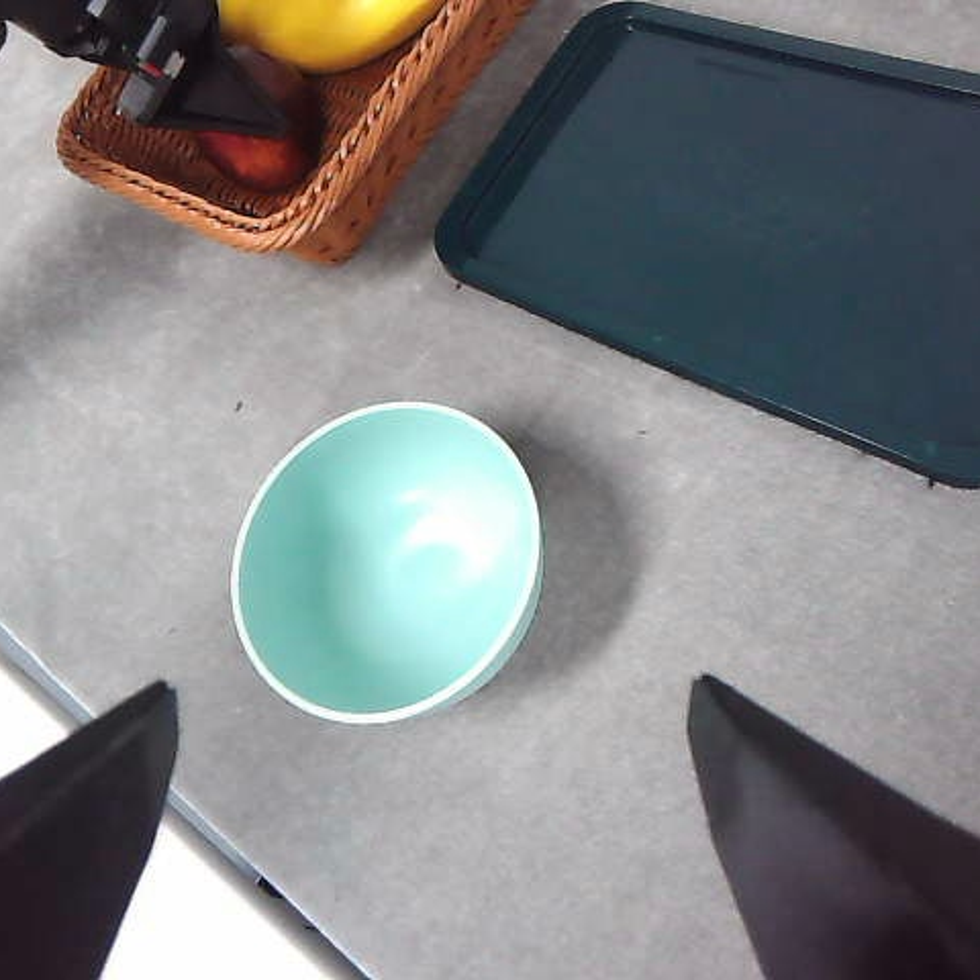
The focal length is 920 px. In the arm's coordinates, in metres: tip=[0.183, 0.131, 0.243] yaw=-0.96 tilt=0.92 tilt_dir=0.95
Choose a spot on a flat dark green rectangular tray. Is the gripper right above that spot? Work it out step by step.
Flat dark green rectangular tray: at (764, 227)
Where the gripper would land: (690, 864)
Gap right in the picture ~ 0.061 m
Gap up in the picture ~ 0.242 m
Picture right, in the arm's axes = (cos(yaw), sin(yaw)) = (cos(-0.96), sin(-0.96)) = (0.574, -0.819)
Picture up, in the arm's axes = (-sin(yaw), cos(yaw)) = (0.819, 0.574)
Move = gap right * picture right + gap up * picture up = 0.061 * (0.574, -0.819) + 0.242 * (0.819, 0.574) = (0.233, 0.089) m
New position = tip + move = (0.183, 0.131) + (0.233, 0.089) = (0.416, 0.220) m
Length of the move = sqrt(0.233**2 + 0.089**2) = 0.249 m
Lined up (within 0.02 m)? 0.249 >= 0.02, so no
